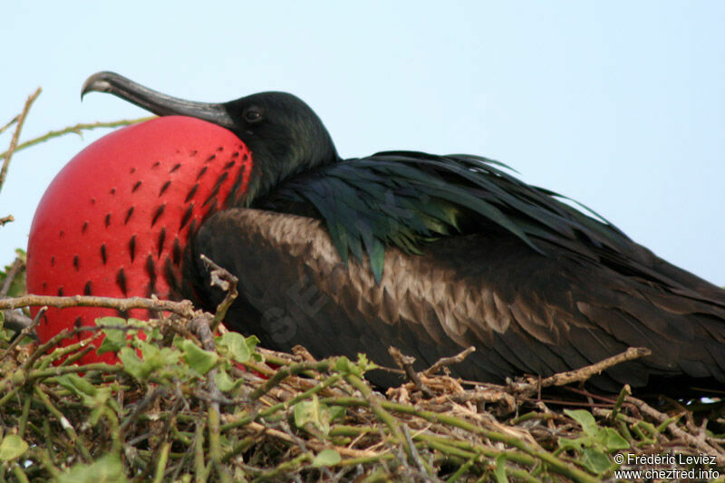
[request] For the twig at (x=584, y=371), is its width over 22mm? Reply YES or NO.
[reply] NO
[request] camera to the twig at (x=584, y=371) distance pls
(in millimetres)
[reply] 1002mm
